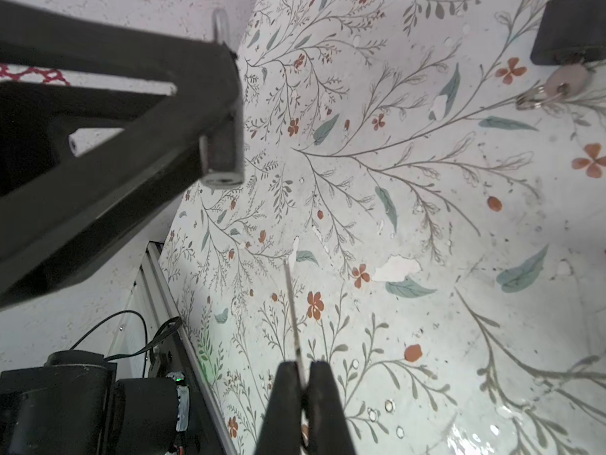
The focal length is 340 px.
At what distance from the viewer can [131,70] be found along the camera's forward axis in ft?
0.253

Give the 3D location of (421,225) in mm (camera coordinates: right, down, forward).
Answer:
(70, -2, 196)

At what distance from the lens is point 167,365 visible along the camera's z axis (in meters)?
0.398

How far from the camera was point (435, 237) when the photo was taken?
0.188 meters

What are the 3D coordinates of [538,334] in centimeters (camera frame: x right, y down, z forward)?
(9.9, 4.1, 14.5)

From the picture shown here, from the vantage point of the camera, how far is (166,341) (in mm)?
412

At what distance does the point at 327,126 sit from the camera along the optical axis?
0.282 m

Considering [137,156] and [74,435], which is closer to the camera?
[137,156]

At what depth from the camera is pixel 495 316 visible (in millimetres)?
158

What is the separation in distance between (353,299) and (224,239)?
0.200 m

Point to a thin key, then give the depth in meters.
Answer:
[293, 314], 0.251 meters

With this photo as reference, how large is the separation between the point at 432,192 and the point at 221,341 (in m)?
0.246

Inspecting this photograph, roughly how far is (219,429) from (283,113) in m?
0.281

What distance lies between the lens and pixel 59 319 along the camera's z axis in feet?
1.879

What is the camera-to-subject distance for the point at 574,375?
134 millimetres

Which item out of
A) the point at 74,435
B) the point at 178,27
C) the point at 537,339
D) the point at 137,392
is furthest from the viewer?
the point at 178,27

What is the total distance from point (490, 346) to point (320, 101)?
222 mm

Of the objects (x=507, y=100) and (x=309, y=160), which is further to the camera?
(x=309, y=160)
